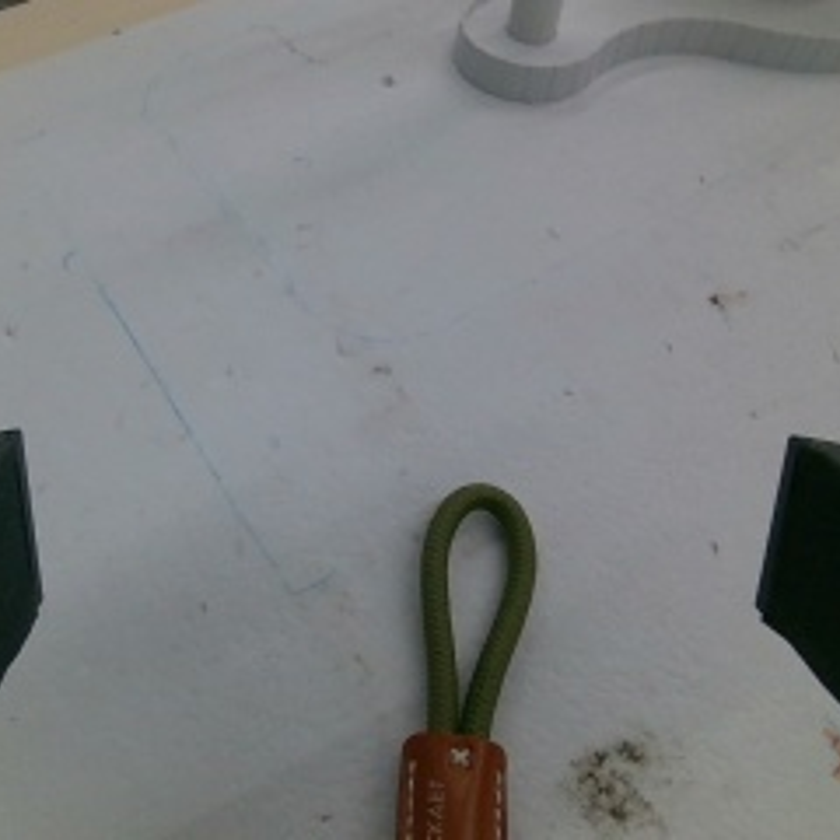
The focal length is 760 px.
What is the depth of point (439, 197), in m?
0.28
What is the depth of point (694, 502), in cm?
21.2
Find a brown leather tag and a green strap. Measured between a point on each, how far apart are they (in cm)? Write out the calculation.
Brown leather tag: pixel (453, 764), depth ≈ 16.6 cm
Green strap: pixel (477, 498), depth ≈ 20.3 cm
Gap in the image plane ≈ 5.6 cm
Depth gap = 20.3 - 16.6 = 3.7 cm
Distance = √(gap in the image plane² + depth gap²) = √(5.6² + 3.7²) = 6.7 cm
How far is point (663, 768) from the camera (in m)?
0.18
